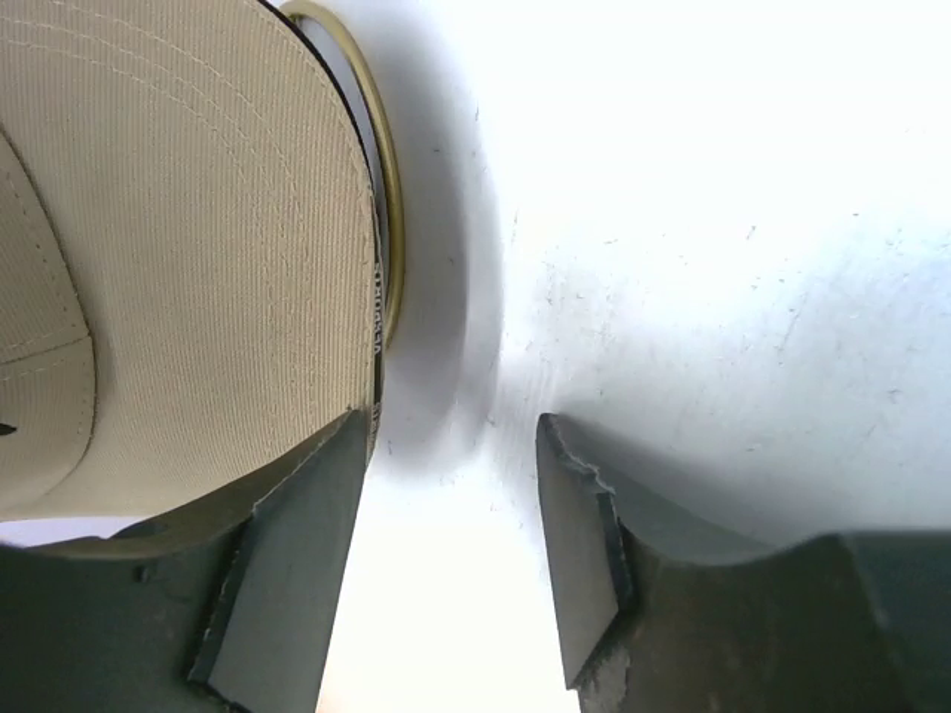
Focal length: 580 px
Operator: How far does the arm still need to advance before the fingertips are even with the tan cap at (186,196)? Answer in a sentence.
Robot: Along where the gripper points, the separation between its tips and the tan cap at (186,196) is 2.2 inches.
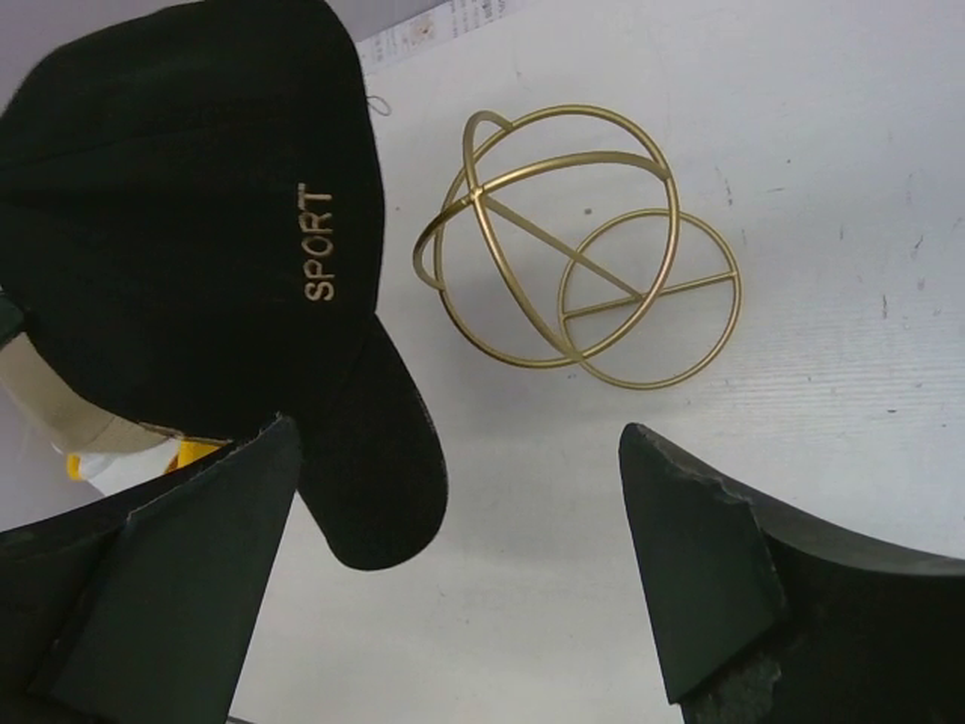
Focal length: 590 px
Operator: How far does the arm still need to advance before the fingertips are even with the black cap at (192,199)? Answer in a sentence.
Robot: Along where the gripper points, the separation between its tips and the black cap at (192,199) is 3.8 inches.
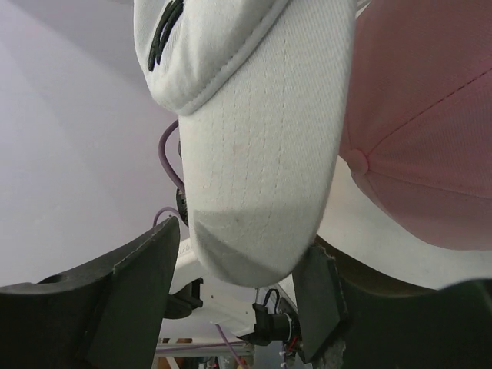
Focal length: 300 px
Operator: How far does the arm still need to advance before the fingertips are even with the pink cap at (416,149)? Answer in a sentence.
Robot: Along where the gripper points, the separation between its tips and the pink cap at (416,149) is 0.8 inches.
